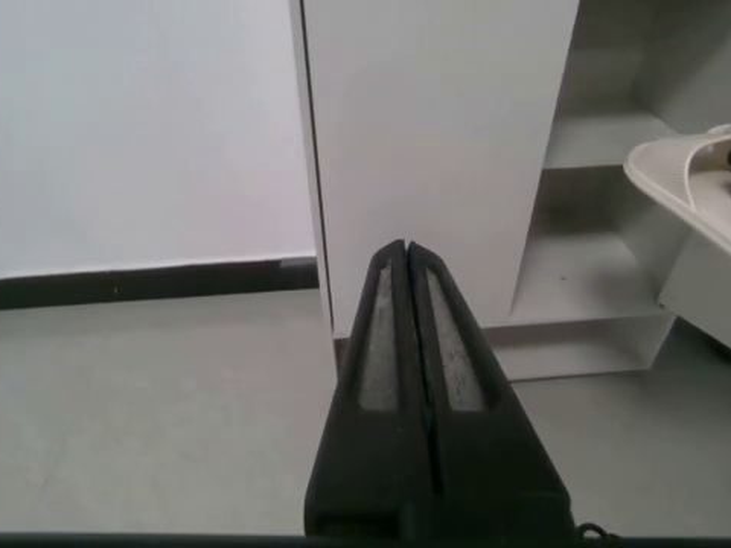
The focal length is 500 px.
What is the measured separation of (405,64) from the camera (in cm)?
40.1

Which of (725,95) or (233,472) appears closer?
(725,95)

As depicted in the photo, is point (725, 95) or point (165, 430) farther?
point (165, 430)

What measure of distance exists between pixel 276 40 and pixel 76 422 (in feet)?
1.844

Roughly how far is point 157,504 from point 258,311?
31.0 cm

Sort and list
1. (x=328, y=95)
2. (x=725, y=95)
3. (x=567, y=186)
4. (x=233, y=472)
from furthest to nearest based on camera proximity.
(x=567, y=186) → (x=233, y=472) → (x=725, y=95) → (x=328, y=95)

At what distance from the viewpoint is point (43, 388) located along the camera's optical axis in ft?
2.284

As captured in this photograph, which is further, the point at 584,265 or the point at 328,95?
the point at 584,265

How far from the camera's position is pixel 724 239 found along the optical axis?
31.0cm

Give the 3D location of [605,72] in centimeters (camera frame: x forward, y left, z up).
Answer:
(65.8, -31.8, 26.9)

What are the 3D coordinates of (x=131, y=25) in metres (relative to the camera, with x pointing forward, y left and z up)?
(0.578, 0.275, 0.292)

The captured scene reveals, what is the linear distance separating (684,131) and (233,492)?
680 millimetres

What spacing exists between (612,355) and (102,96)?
78.1cm

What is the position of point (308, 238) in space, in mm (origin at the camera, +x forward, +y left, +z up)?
(774, 91, 57)

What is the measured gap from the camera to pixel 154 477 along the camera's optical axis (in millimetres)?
603

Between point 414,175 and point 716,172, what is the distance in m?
0.236

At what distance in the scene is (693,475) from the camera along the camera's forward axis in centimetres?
60.8

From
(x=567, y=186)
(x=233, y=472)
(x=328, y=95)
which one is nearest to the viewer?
(x=328, y=95)

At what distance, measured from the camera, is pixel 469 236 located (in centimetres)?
52.0

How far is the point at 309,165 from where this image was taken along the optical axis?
1.462 feet

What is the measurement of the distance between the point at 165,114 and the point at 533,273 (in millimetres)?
532

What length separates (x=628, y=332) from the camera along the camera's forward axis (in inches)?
28.44

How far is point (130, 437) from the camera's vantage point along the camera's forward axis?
2.106 feet
